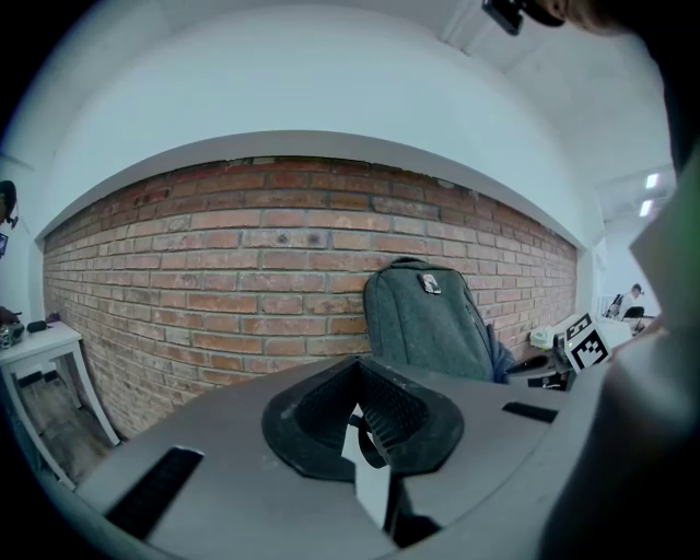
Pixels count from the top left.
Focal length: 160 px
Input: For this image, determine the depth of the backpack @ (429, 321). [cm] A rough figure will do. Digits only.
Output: 29
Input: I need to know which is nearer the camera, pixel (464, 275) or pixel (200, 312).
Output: pixel (200, 312)
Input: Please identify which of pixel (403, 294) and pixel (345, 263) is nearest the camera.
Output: pixel (403, 294)
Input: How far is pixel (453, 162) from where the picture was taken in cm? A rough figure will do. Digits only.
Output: 36
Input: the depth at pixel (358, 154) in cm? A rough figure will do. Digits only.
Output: 38
